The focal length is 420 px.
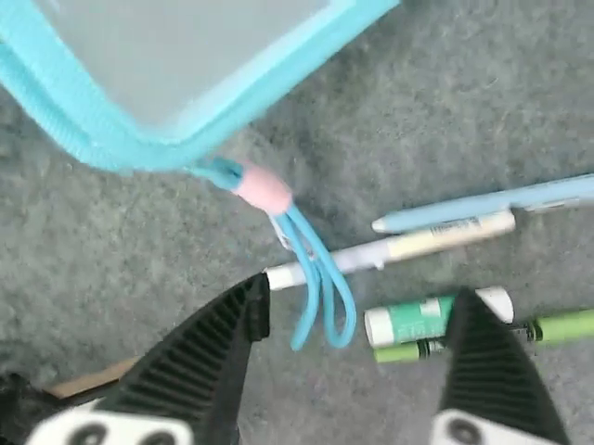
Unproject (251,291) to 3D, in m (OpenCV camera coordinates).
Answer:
(-0.015, 0.019, 0.117)

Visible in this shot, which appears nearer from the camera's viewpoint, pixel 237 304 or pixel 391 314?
pixel 237 304

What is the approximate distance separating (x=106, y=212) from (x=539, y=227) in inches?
9.66

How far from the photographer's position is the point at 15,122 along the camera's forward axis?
21.2 cm

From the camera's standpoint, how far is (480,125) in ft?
0.766

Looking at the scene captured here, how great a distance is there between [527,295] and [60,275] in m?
0.273

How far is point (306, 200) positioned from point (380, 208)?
0.042 metres

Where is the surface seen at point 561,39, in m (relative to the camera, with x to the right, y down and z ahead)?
(0.141, -0.101, 0.230)

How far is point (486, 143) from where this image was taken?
23.5 cm

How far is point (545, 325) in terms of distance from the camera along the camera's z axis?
0.256 metres

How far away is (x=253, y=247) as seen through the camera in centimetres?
23.6

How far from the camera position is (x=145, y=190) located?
0.224m

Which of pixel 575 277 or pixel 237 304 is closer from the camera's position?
pixel 237 304

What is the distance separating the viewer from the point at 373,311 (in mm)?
245

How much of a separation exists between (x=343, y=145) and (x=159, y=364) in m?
0.164

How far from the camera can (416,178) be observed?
0.235 meters

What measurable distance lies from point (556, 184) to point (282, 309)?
172 mm

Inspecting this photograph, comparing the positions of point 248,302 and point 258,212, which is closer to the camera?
point 248,302

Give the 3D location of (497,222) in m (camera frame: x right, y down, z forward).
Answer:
(0.109, 0.000, 0.237)

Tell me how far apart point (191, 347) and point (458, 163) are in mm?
189

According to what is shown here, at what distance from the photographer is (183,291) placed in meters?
0.241
